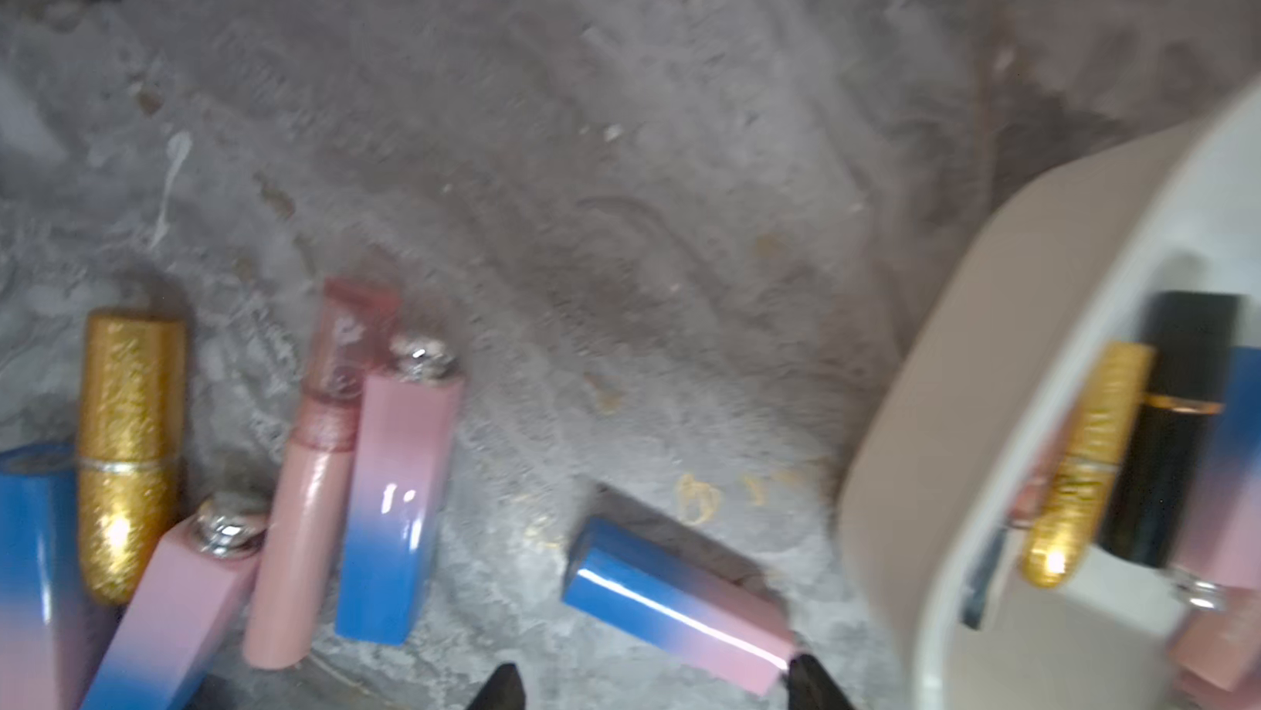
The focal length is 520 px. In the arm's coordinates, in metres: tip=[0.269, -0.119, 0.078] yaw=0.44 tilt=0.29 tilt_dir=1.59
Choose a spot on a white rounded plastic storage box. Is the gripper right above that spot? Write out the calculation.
White rounded plastic storage box: at (1259, 203)
Where the gripper would land: (631, 515)
Offset right in the picture ≈ 0.170 m
Offset up in the picture ≈ 0.085 m
Picture right, in the arm's axes = (cos(yaw), sin(yaw)) = (cos(0.44), sin(0.44)) = (0.905, 0.426)
Picture up, in the arm's axes = (-sin(yaw), cos(yaw)) = (-0.426, 0.905)
Move = offset right × picture right + offset up × picture up = 0.170 × (0.905, 0.426) + 0.085 × (-0.426, 0.905) = (0.118, 0.149) m
New position = tip + move = (0.269, -0.119) + (0.118, 0.149) = (0.387, 0.030) m
Length of the move = √(0.118² + 0.149²) = 0.190 m
Lined up (within 0.02 m)? 0.190 ≥ 0.02, so no
